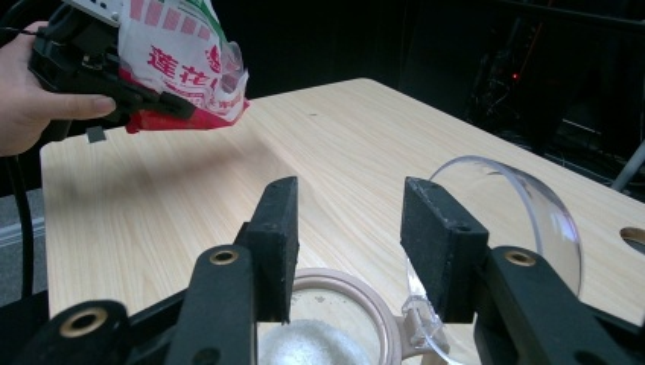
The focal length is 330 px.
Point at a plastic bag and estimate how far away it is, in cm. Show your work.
Location: (180, 58)
Edges: (121, 66), (241, 61)
Span in pixels = sqrt((241 - 121)**2 + (66 - 61)**2) = 120 px
Actual span ~ 10.9 cm
Depth = focal length * actual span / span in pixels = 330 * 10.9 / 120 = 30.0 cm
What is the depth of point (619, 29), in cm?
84.2
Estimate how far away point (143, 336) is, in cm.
6.1
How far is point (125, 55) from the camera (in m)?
0.287
